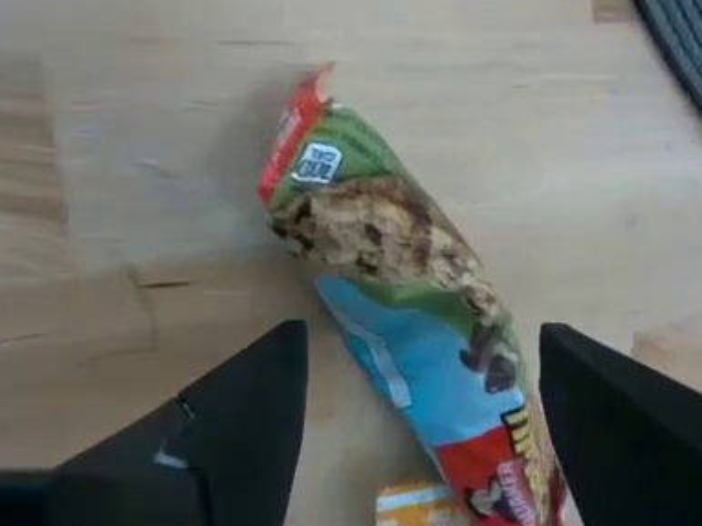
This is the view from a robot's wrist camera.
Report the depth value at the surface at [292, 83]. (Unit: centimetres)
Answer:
12.5 centimetres
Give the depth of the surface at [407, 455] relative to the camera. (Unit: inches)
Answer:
6.0 inches
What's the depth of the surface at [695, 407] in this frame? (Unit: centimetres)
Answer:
7.1 centimetres
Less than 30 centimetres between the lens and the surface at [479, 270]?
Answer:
yes
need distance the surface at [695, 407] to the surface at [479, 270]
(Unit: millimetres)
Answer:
57 millimetres
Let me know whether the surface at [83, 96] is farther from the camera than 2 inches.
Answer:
yes
